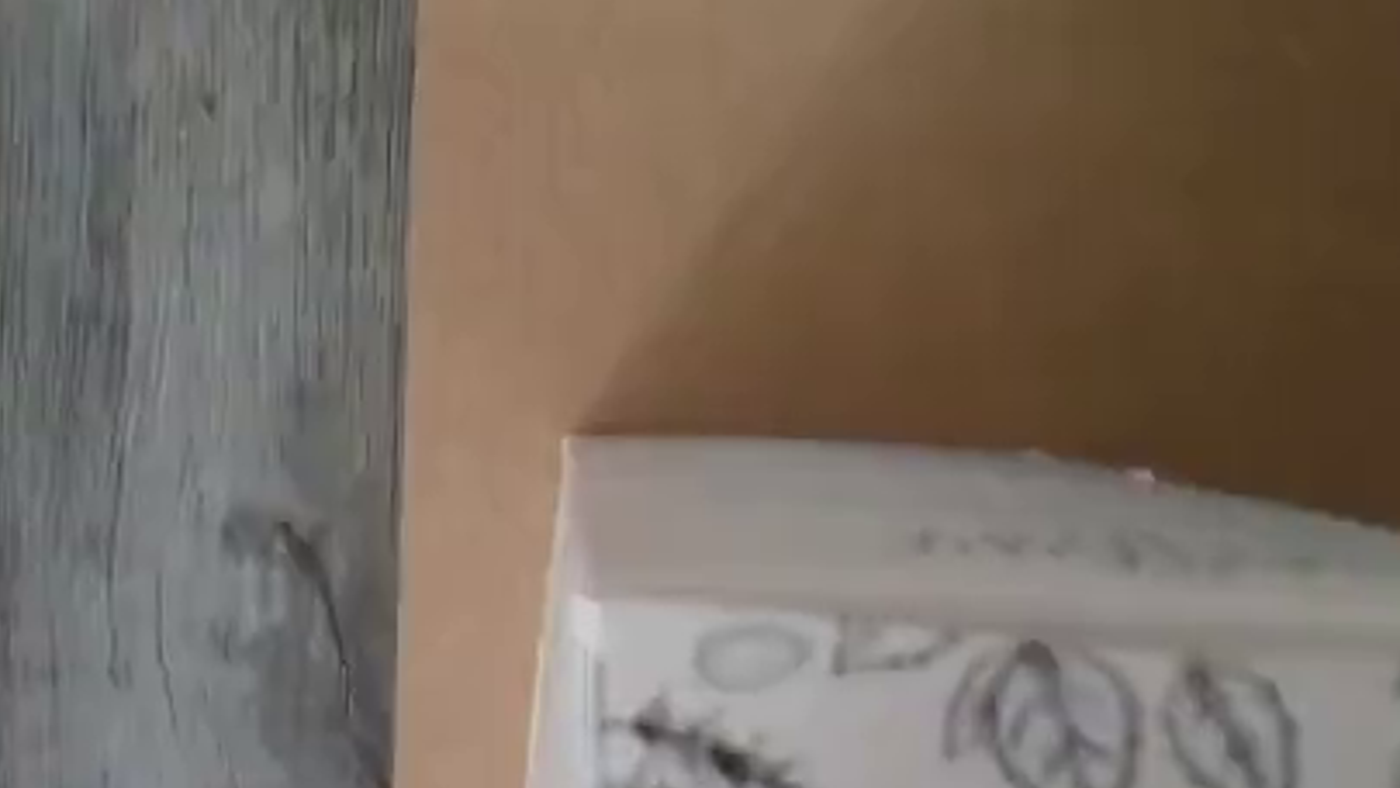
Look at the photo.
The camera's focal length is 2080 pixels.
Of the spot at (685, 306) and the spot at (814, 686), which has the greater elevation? spot at (814, 686)
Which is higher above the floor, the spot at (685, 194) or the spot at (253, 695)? spot at (685, 194)
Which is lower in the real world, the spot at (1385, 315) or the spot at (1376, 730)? spot at (1385, 315)
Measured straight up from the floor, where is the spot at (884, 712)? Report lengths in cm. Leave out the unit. 25.9
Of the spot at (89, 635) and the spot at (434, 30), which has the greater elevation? spot at (434, 30)
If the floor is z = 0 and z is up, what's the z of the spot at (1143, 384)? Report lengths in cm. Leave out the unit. 7.7
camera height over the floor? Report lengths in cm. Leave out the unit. 35.9
